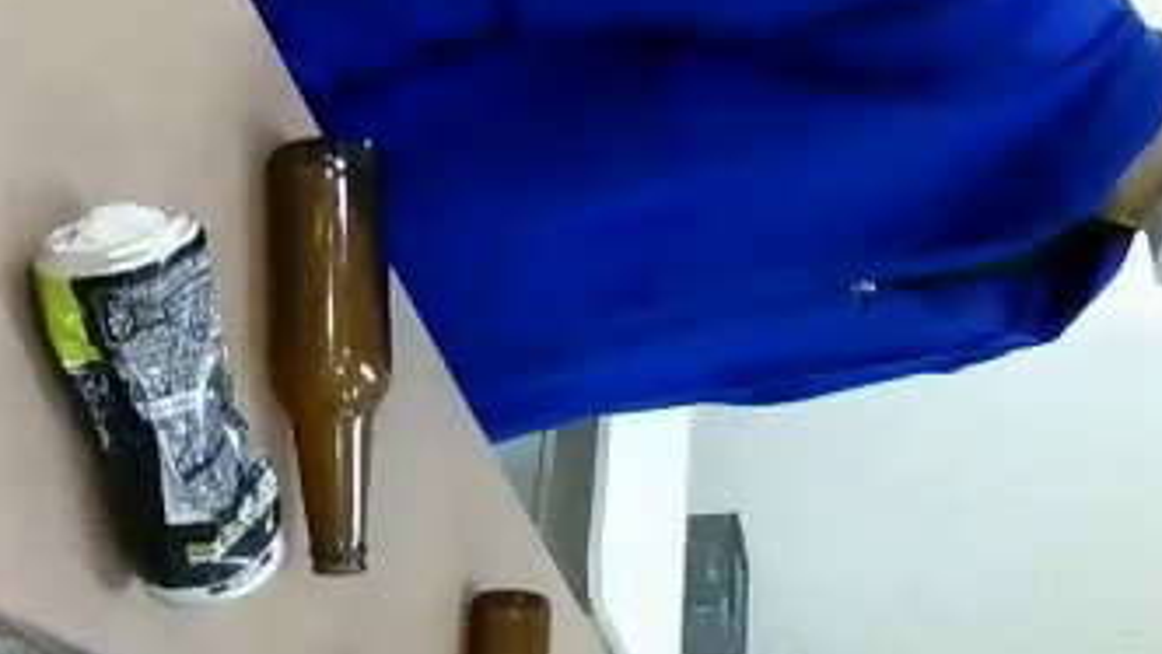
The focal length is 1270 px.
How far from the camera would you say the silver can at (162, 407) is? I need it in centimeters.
It's 40.4 cm away.
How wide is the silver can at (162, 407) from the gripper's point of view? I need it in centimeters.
Around 5.4 cm, I'd say.
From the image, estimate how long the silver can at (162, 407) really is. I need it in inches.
About 5.3 in.
